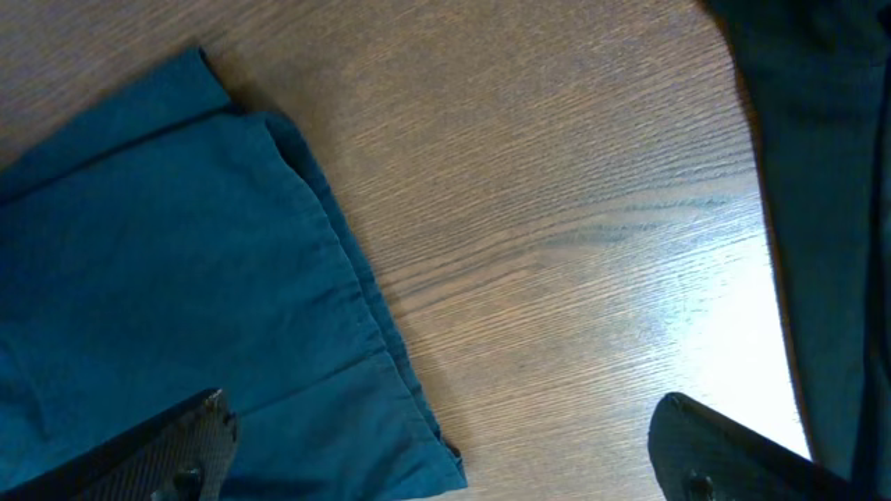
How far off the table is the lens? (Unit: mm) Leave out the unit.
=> 245
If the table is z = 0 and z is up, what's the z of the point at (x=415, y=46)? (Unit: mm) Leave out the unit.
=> 0
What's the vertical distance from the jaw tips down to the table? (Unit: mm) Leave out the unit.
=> 163
